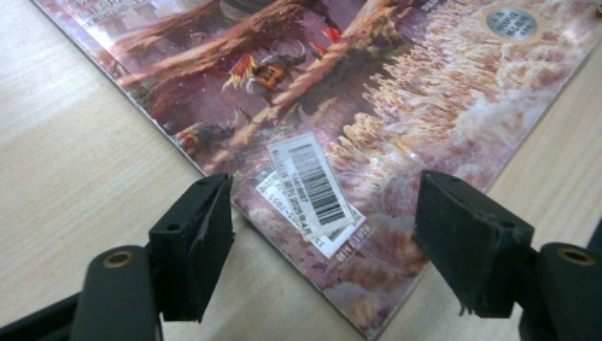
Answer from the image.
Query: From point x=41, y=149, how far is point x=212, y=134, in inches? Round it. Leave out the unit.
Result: 3
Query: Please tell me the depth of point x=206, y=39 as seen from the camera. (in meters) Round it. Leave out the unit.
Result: 0.15
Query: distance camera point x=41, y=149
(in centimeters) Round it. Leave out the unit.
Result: 12
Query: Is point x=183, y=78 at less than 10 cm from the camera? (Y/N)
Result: N
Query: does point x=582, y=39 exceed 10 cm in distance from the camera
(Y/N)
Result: Y
